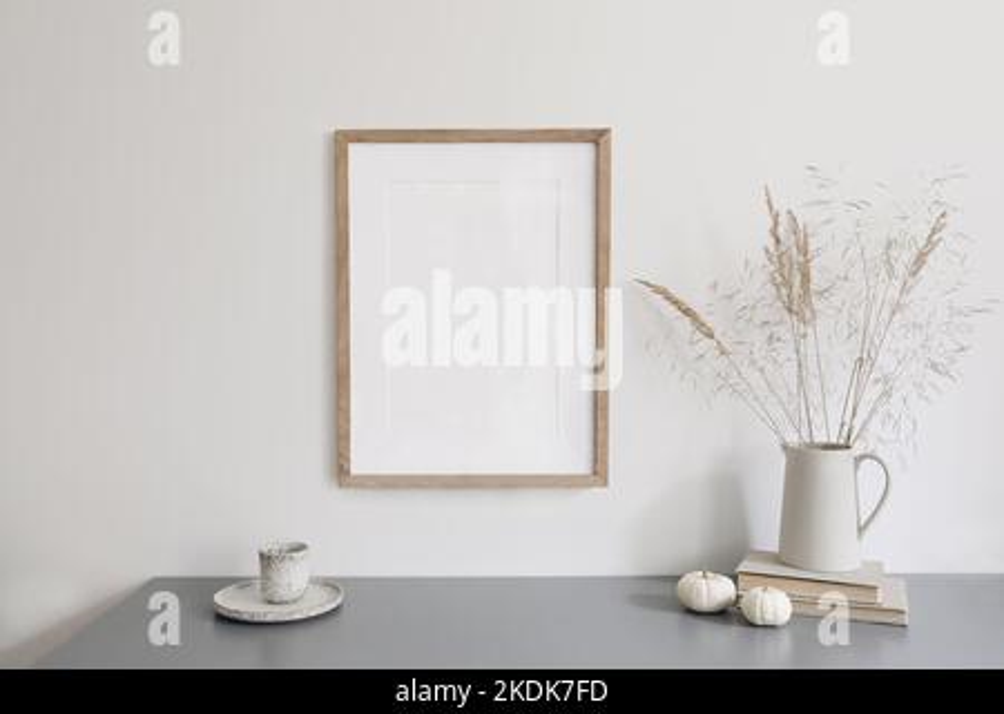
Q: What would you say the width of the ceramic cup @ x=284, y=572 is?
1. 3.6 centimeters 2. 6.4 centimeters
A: 2. 6.4 centimeters
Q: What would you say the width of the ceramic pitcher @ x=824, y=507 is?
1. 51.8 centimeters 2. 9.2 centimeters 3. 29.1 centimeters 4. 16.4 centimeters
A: 4. 16.4 centimeters
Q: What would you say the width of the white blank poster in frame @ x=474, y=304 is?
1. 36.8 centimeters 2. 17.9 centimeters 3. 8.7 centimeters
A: 1. 36.8 centimeters
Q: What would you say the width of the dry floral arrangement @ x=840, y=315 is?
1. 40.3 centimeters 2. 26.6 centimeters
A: 1. 40.3 centimeters
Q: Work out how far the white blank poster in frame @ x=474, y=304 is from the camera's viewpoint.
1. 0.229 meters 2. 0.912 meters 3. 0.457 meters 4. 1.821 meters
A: 4. 1.821 meters
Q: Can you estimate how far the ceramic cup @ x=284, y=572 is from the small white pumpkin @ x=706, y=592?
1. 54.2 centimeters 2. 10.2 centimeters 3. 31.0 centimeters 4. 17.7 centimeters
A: 1. 54.2 centimeters
